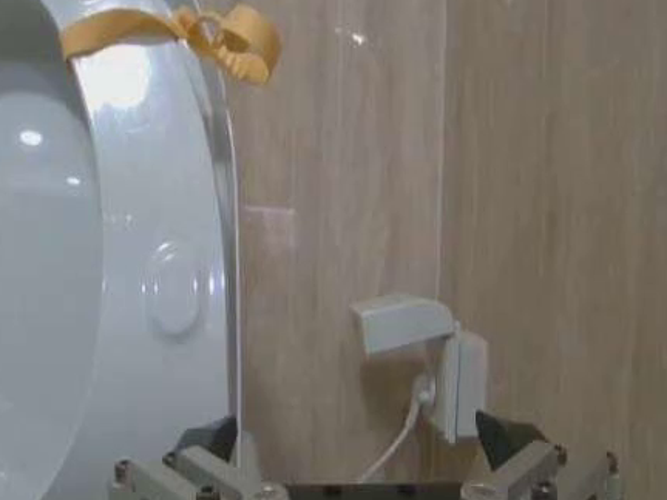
Q1. What distance separates the spot at pixel (110,293) from the camera (centimetres)? Round it. Answer in JSON.
A1. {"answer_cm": 31}

Q2. Need depth of the spot at pixel (116,281) from the camera. Answer in centimetres. Round it. Answer in JSON.
A2. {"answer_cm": 32}

Q3. How far away does the spot at pixel (267,269) sit from the point where this was shot (centimetres)? Round it. Answer in JSON.
A3. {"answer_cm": 67}

Q4. depth from camera for the spot at pixel (212,397)
Answer in centimetres. Round it. Answer in JSON.
A4. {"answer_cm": 31}

Q5. Looking at this photo, is the spot at pixel (76,59) or the spot at pixel (531,45) farther from where the picture was taken? Answer in JSON.
A5. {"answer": "spot at pixel (531,45)"}

Q6. The spot at pixel (277,391): more than 36 centimeters from the lens or not? Answer in JSON.
A6. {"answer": true}

Q7. Straight-line distance, the spot at pixel (212,397) to the spot at pixel (76,59) (centimetres)? Round it. Answer in JSON.
A7. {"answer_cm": 21}

Q8. Calculate the distance from the spot at pixel (531,45) to the spot at pixel (267,269). Answer in centimetres. Round it. Answer in JSON.
A8. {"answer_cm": 37}

